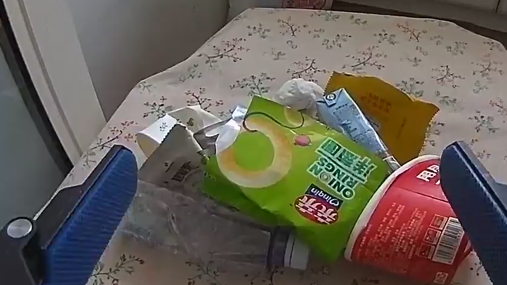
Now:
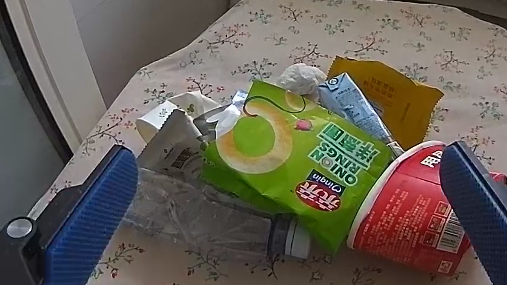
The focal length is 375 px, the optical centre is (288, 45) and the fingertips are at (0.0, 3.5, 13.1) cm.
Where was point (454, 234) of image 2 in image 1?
[449, 246]
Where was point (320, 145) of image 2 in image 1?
[318, 160]
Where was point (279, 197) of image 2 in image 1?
[278, 210]
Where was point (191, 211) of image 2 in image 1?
[192, 224]
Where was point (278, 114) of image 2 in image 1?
[278, 130]
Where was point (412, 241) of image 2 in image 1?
[408, 252]
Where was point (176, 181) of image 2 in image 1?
[177, 194]
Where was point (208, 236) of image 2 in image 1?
[208, 248]
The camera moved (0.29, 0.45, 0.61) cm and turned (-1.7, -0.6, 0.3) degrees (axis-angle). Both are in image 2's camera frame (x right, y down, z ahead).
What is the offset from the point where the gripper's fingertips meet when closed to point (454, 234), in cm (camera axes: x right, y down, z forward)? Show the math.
Match in image 1: (449, 246)
Lens distortion: too large to triangulate
Depth ≈ 21.5 cm
Right of the camera ≈ 11.4 cm
Down from the camera ≈ 13.0 cm
From the fingertips = (right, down, depth) − fingertips = (11.4, 13.0, 21.5) − (0.0, 3.5, 13.1) = (11.4, 9.5, 8.4) cm
Between the fingers? no
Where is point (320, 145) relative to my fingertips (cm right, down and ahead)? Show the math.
Match in image 1: (318, 160)
Lens distortion: small
With the camera's turn undone = (318, 160) rotated by (1.7, 0.6, -0.3) degrees = (322, 148)
Disparity in y = 148 − 145 = 3 px, too small to triangulate
Depth ≈ 28.3 cm
Right of the camera ≈ 2.5 cm
Down from the camera ≈ 7.8 cm
From the fingertips = (right, down, depth) − fingertips = (2.5, 7.8, 28.3) − (0.0, 3.5, 13.1) = (2.5, 4.3, 15.2) cm
Between the fingers? no
